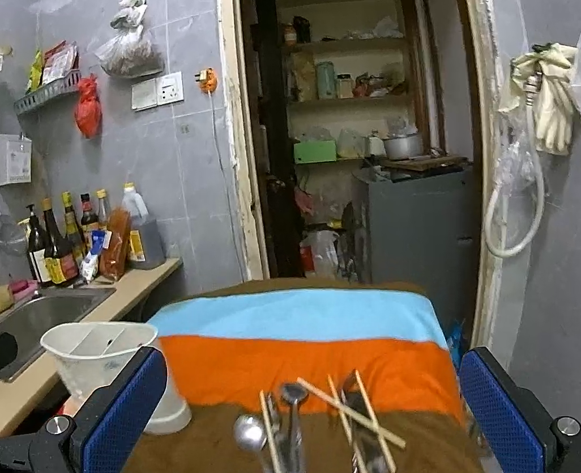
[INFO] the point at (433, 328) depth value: 0.529 m
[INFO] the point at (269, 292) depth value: 0.685 m
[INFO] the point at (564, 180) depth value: 0.636 m
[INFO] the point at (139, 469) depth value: 0.294 m
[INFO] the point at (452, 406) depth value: 0.365 m
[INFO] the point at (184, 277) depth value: 1.050 m
